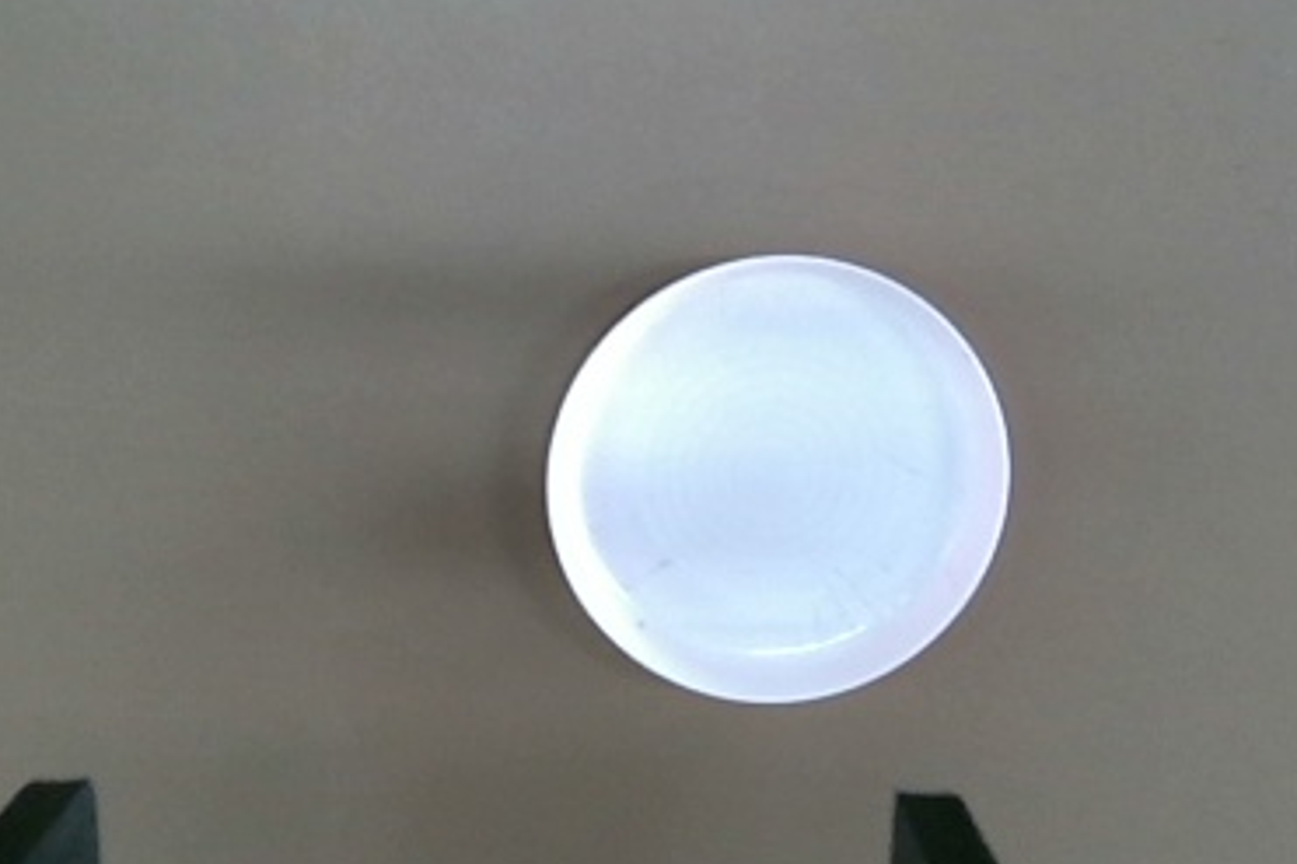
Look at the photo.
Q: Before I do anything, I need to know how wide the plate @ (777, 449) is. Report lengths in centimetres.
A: The plate @ (777, 449): about 19 centimetres.
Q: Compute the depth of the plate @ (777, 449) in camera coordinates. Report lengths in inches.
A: Depth: 22 inches.
